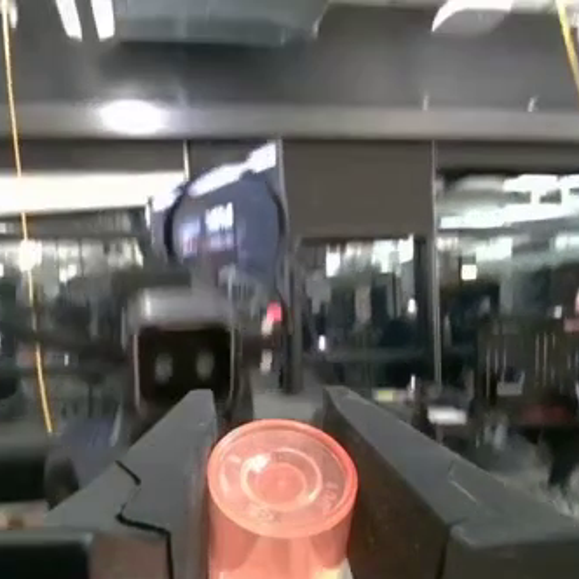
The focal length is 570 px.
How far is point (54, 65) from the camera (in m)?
3.31
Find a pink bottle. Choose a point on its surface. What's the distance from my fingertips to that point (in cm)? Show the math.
Where the fingertips would meet: at (277, 409), depth: about 10.9 cm
Pink bottle: at (283, 476), depth: about 8.2 cm
Forward = object depth - fingertip depth = 8.2 - 10.9 = -2.7 cm
Right of the fingertips: about -0.2 cm
Down from the fingertips: about 0.5 cm
Straight-line distance = sqrt(forward^2 + right^2 + down^2) = sqrt((-2.7)^2 + (-0.2)^2 + 0.5^2) = 2.8 cm
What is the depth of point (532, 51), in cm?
353.6
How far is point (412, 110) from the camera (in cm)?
348.8
